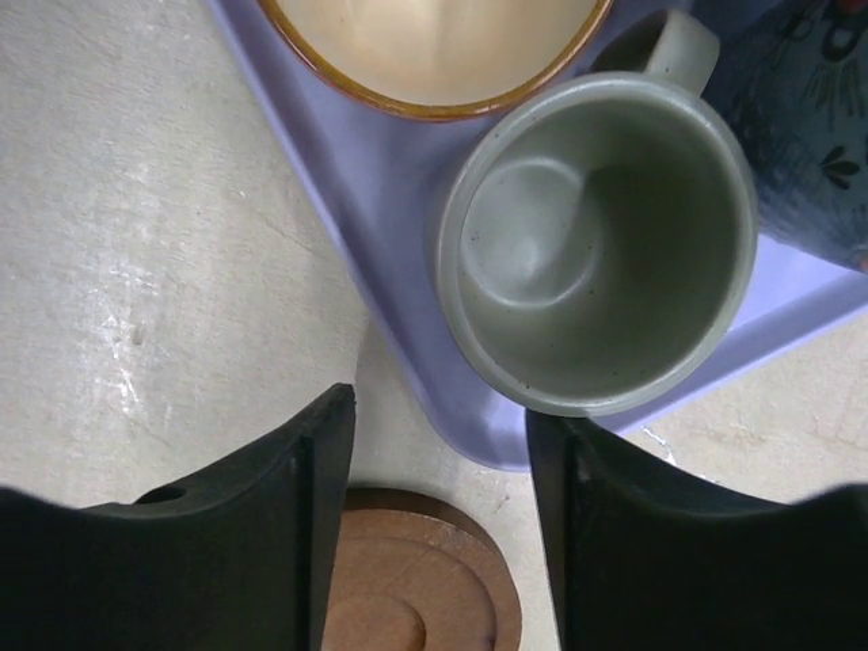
- Estimate how far from the lens the grooved wooden coaster at <422, 585> is.
- 17.6 centimeters.
- is the grey-green cup at <597, 259> over 3 centimeters wide
- Yes.
